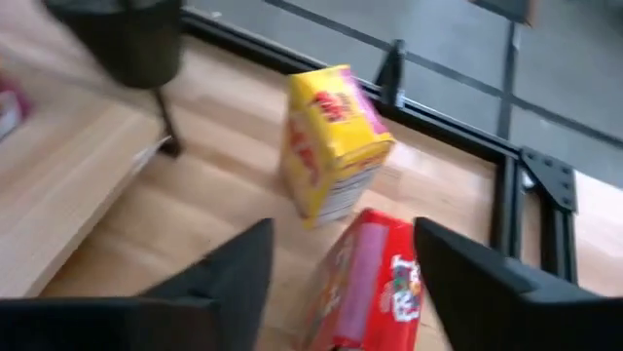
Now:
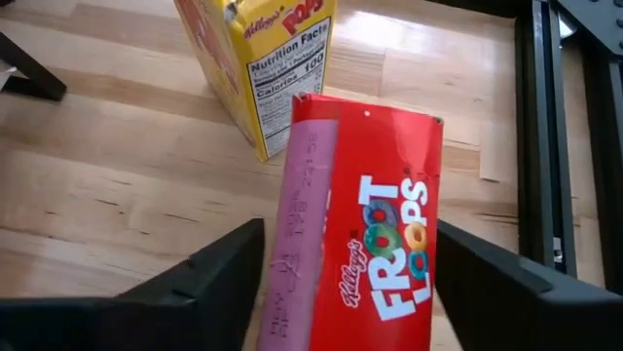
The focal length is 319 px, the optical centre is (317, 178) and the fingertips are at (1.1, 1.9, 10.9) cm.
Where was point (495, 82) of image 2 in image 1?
[477, 206]
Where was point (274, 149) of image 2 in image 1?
[319, 223]
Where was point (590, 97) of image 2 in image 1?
[542, 231]
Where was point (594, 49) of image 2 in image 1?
[547, 199]
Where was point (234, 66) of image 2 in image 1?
[324, 177]
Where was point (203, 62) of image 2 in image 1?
[287, 157]
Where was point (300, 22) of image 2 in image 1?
[367, 164]
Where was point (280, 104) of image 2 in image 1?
[338, 199]
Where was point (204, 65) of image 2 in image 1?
[286, 158]
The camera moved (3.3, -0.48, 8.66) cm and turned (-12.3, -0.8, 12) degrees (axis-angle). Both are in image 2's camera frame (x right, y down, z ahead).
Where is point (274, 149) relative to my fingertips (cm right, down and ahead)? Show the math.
Same point in image 1: (319, 223)
Lens distortion: small
Corrected for the turn = (319, 223) rotated by (12.3, 0.8, -12) degrees = (326, 153)
Parallax in x = 326 - 274 = 52 px
Pixels from centre = 326 - 317 = 9 px
Depth = (focal length * move right - pixels from centre * move ahead) / parallax = (319 * 3.3 - 9 * 8.66) / 52 = (1052.7 - 77.94) / 52 = 974.76 / 52 = 18.7 cm
Right of the camera = (x - centre x) * depth / focal length = (274 - 317) * 18.7 / 319 = -2.5 cm
Down from the camera = (y - centre y) * depth / focal length = (149 - 178) * 18.7 / 319 = -1.7 cm
From the fingertips = (right, down, depth) - fingertips = (-2.5, -1.7, 18.7) - (1.1, 1.9, 10.9) = (-3.6, -3.6, 7.8) cm
Is that point where the fingertips would close? no
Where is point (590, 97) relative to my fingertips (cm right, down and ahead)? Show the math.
Same point in image 1: (542, 231)
Lens distortion: small
Corrected for the turn = (542, 231) rotated by (12.3, 0.8, -12) degrees = (548, 114)
Parallax in x = 548 - 590 = -42 px
Pixels from centre = 548 - 317 = 231 px
Depth = (focal length * move right - pixels from centre * move ahead) / parallax = (319 * 3.3 - 231 * 8.66) / (-42) = (1052.7 - 2000.46) / (-42) = -947.76 / (-42) = 22.6 cm
Right of the camera: about 19.5 cm
Down from the camera: about -5.7 cm
From the fingertips = (right, down, depth) - fingertips = (19.5, -5.7, 22.6) - (1.1, 1.9, 10.9) = (18.4, -7.6, 11.7) cm
Is that point where the fingertips would close? no
